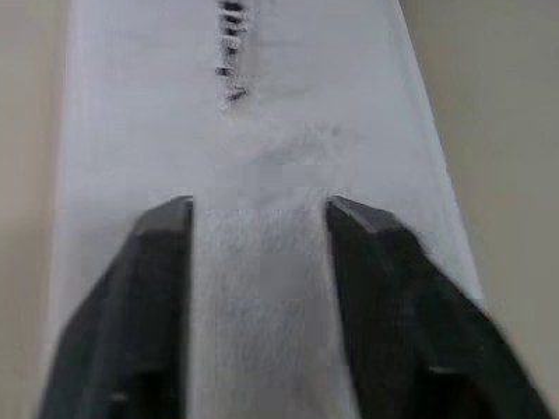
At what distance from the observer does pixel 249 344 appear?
10.4cm

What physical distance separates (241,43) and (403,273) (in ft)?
0.250

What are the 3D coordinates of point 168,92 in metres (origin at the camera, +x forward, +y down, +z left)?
(0.125, -0.027, 0.026)

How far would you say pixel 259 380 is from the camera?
102 millimetres

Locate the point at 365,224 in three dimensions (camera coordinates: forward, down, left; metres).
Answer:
(0.089, 0.002, -0.013)

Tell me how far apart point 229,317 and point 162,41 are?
0.068 meters

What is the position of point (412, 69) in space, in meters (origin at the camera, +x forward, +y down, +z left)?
(0.134, -0.034, -0.031)

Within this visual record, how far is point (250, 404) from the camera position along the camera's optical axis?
100mm

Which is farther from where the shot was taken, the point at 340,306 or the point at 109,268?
the point at 340,306

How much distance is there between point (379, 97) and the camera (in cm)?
13.5

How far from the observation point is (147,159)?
12.0cm

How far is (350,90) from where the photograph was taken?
133 mm

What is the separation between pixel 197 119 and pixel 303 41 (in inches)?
1.33

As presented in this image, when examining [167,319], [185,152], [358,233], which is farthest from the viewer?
[185,152]

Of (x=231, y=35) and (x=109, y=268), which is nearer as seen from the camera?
(x=109, y=268)

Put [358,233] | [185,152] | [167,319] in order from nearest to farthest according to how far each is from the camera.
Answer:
1. [167,319]
2. [358,233]
3. [185,152]

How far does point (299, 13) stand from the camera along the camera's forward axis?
137mm

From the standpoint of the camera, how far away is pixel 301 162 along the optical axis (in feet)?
0.401

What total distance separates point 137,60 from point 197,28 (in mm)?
17

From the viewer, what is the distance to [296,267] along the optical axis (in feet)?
0.367

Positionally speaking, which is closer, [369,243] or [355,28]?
[369,243]

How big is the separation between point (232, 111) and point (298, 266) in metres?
0.039

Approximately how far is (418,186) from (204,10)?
6.6 cm
